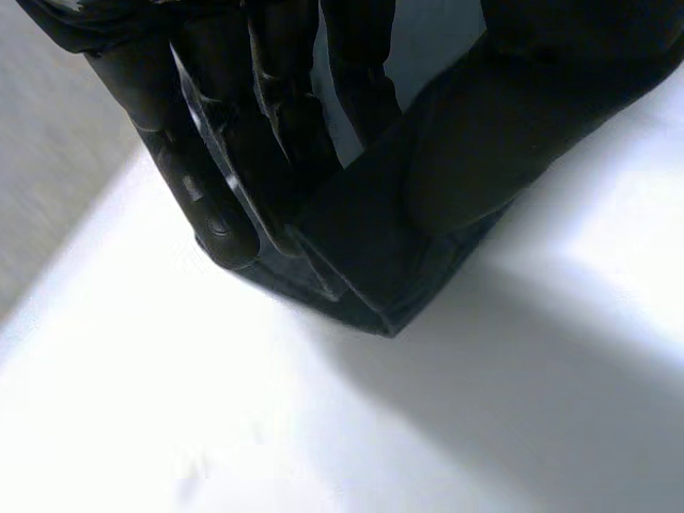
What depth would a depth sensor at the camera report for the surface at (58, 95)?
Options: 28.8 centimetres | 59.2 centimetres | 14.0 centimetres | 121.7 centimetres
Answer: 59.2 centimetres
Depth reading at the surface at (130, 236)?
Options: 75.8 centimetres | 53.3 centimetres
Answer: 53.3 centimetres
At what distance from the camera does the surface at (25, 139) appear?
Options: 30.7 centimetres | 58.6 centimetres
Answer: 58.6 centimetres
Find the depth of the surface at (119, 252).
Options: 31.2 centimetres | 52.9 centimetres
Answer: 52.9 centimetres
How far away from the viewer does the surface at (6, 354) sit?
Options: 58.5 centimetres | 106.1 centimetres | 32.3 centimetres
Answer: 58.5 centimetres
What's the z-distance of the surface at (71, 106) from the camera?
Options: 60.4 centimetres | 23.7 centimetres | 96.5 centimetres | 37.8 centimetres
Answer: 60.4 centimetres
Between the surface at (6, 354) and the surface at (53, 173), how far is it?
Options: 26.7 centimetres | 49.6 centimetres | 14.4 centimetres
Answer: 26.7 centimetres
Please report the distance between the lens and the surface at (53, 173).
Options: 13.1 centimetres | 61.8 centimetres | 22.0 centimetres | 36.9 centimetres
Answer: 61.8 centimetres
